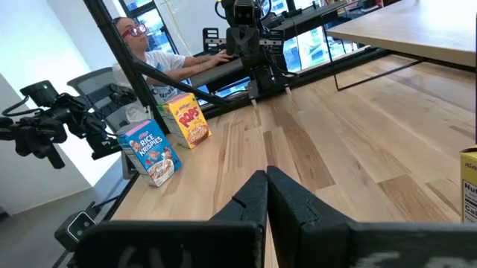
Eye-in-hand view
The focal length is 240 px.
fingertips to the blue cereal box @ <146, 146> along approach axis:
13.6 in
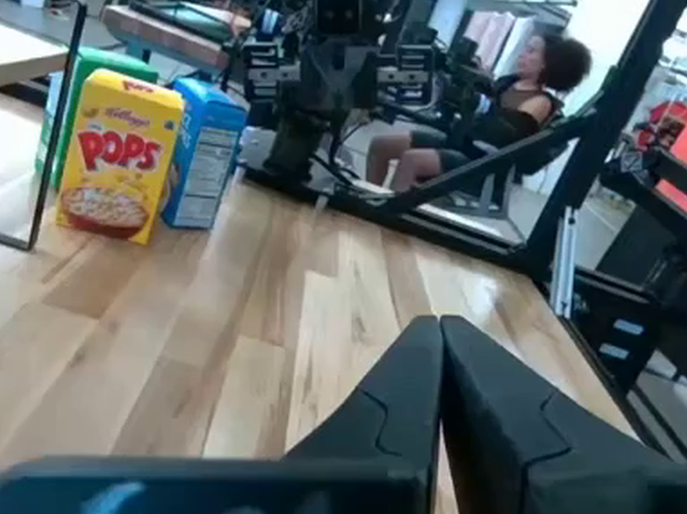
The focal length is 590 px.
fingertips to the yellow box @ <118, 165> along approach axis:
13.8 in
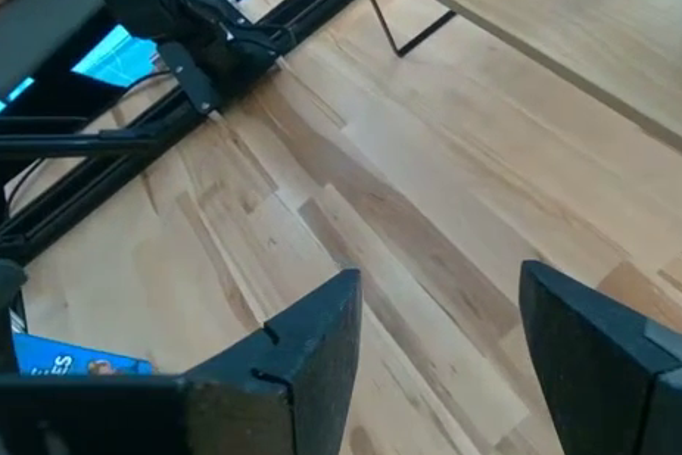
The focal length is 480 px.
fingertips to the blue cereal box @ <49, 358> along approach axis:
7.6 in
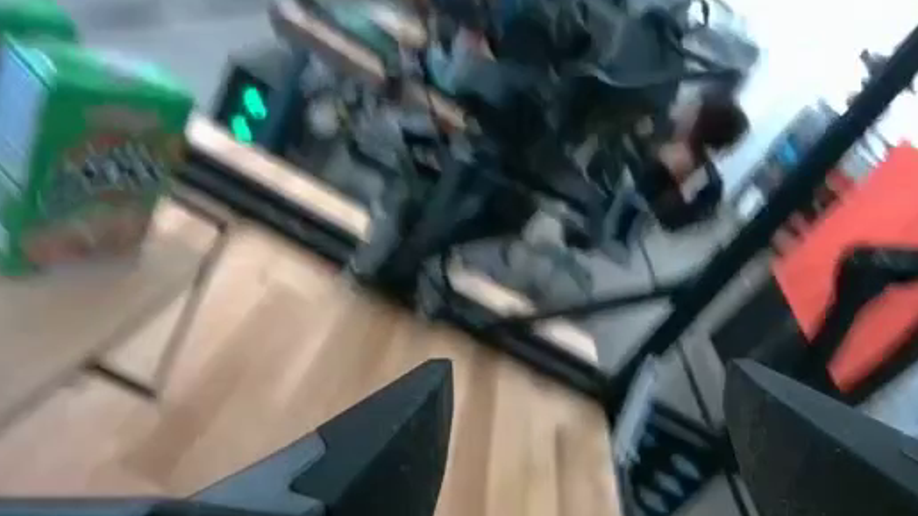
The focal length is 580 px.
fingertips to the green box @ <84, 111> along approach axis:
7.6 in
